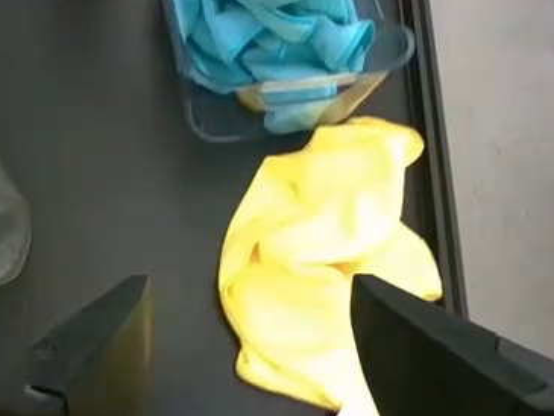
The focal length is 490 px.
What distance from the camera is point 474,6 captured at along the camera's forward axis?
5.951 ft

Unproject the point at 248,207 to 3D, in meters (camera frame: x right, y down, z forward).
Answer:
(-0.025, 0.000, 0.410)

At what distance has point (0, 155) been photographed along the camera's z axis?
14.81 inches

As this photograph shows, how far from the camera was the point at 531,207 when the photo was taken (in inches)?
61.67

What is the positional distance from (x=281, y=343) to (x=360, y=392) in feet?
0.228

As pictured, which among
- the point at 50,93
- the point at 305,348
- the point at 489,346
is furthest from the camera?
the point at 50,93

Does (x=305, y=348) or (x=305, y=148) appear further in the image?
(x=305, y=148)

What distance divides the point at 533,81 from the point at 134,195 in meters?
1.705

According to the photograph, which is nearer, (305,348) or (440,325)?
(440,325)

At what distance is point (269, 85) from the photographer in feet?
1.191

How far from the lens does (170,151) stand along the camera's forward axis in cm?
41.9

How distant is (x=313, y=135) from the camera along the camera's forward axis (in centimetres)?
42.9

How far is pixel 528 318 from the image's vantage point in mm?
1433

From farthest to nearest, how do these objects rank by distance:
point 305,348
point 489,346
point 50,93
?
point 50,93 > point 305,348 > point 489,346

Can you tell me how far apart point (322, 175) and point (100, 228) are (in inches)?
7.12

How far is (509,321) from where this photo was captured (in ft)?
4.637

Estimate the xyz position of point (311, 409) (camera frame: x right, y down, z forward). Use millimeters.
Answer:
(25, 153, 379)

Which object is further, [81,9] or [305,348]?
[81,9]

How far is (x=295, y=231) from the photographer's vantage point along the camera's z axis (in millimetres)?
370

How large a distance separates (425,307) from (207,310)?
30.6cm

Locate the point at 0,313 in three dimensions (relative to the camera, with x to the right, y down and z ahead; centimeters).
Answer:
(-20.4, 7.8, 33.8)

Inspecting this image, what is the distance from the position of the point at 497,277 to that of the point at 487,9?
960mm

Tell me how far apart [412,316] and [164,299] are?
0.312 metres
